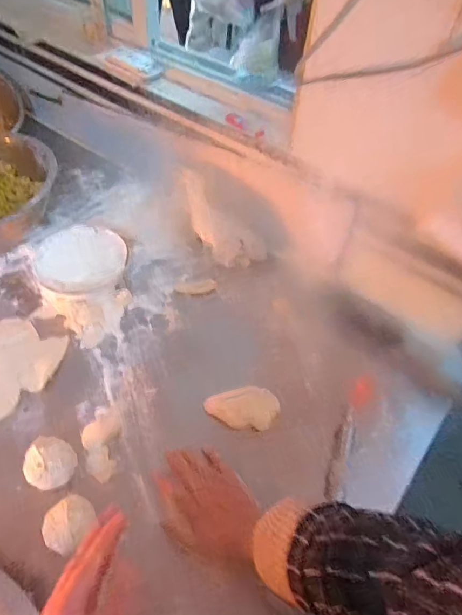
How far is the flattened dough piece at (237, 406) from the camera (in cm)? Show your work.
Edge pixels: (203, 404), (280, 411)
True size ≈ 12.1 cm
Size in the image = √((280 - 203)² + (411 - 404)²) = 77 px
Focal length ≈ 410 px
Depth = focal length · true size / size in the image = 410 · 12.1 / 77 = 64.4 cm
